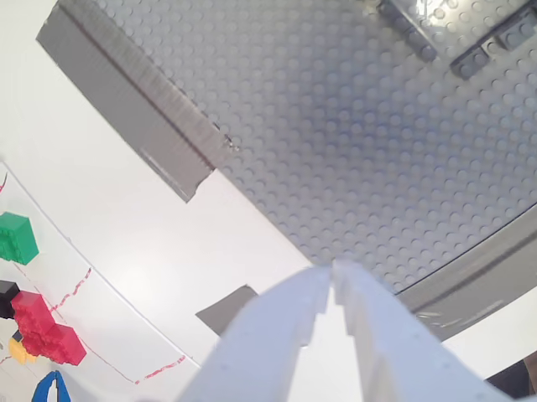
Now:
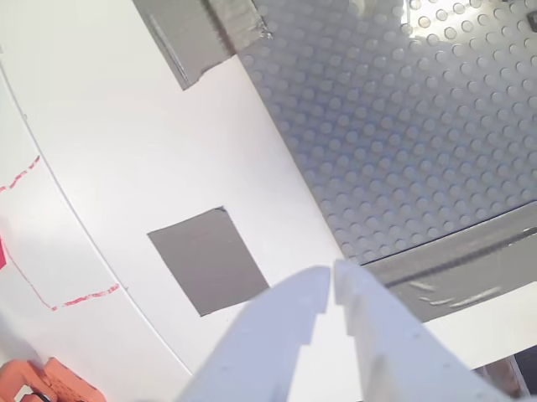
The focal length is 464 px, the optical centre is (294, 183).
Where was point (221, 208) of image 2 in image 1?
[246, 285]
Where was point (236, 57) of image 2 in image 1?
[217, 170]
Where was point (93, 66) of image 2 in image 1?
[111, 194]
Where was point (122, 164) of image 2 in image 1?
[158, 265]
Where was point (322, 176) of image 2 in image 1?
[314, 248]
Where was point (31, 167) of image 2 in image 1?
[86, 276]
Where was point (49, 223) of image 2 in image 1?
[114, 317]
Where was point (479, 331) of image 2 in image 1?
[491, 338]
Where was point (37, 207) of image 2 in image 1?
[101, 306]
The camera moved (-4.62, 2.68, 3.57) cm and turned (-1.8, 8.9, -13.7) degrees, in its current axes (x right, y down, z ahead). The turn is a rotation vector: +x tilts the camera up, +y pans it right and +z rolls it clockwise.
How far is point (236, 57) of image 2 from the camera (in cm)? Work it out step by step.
In image 1: (217, 170)
Lens distortion: too large to triangulate
Depth by eye ≈ 19.0 cm
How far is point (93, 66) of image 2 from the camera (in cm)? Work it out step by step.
In image 1: (111, 194)
Lens distortion: too large to triangulate
Depth by eye ≈ 20.4 cm
